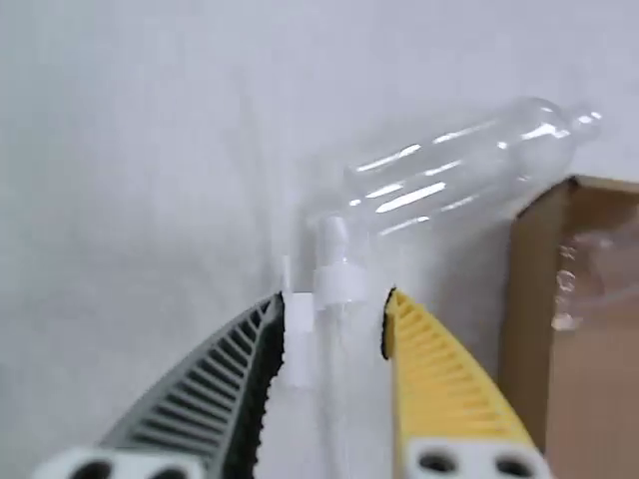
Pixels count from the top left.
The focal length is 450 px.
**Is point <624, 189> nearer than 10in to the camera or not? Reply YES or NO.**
YES

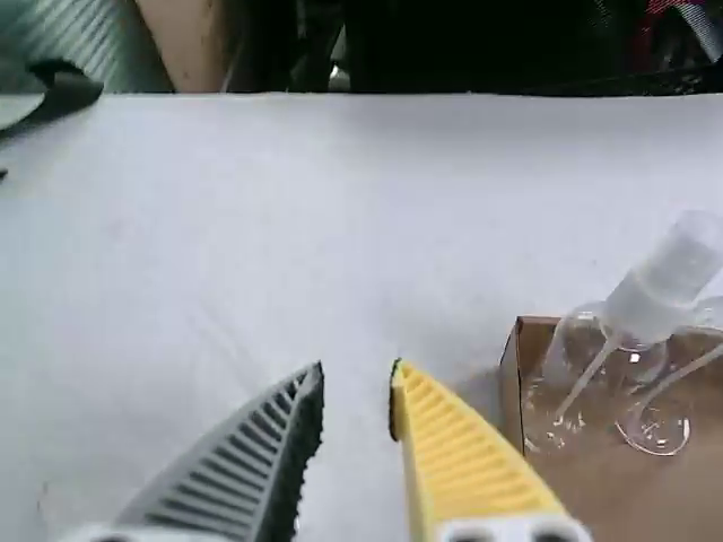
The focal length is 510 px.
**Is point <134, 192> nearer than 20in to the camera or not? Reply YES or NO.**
YES

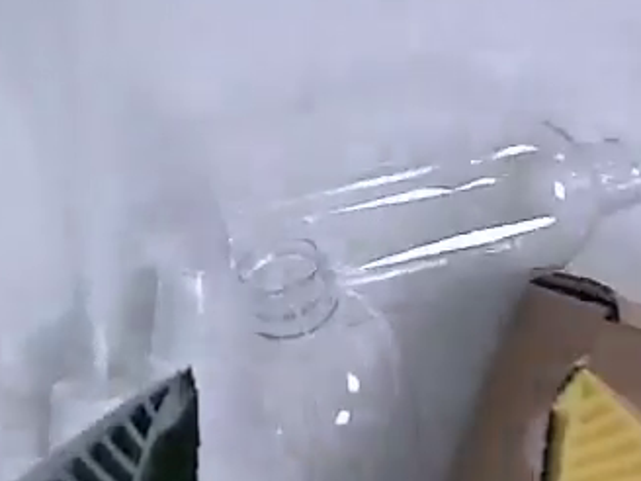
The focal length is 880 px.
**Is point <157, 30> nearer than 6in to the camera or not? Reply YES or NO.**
NO

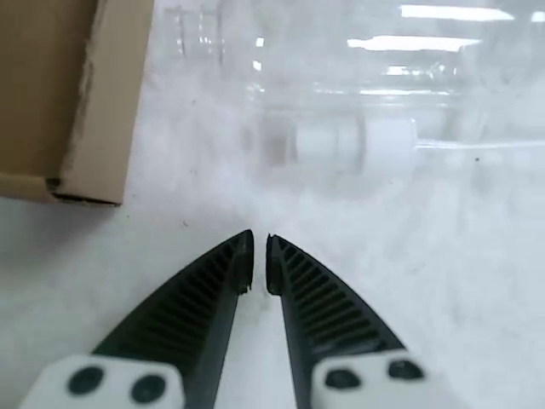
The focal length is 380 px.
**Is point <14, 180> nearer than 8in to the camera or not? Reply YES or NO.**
YES

